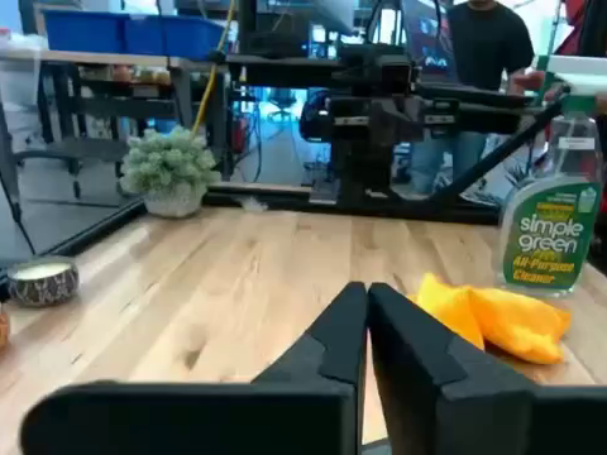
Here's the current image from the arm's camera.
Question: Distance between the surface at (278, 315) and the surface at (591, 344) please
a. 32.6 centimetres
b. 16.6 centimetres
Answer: a. 32.6 centimetres

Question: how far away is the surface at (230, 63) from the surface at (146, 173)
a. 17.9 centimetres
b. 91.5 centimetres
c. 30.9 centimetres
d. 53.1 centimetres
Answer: d. 53.1 centimetres

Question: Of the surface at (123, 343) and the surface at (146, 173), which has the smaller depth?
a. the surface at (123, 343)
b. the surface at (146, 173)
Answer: a. the surface at (123, 343)

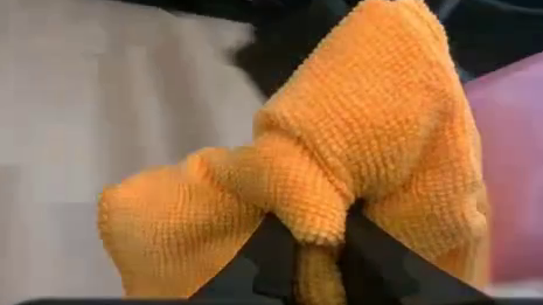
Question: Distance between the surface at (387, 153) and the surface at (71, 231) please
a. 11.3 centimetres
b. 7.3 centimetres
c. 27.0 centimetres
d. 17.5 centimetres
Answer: c. 27.0 centimetres

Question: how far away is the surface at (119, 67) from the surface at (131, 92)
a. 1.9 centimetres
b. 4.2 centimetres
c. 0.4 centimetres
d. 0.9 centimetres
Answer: b. 4.2 centimetres

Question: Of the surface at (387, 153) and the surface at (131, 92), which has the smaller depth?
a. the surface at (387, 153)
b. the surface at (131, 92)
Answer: a. the surface at (387, 153)

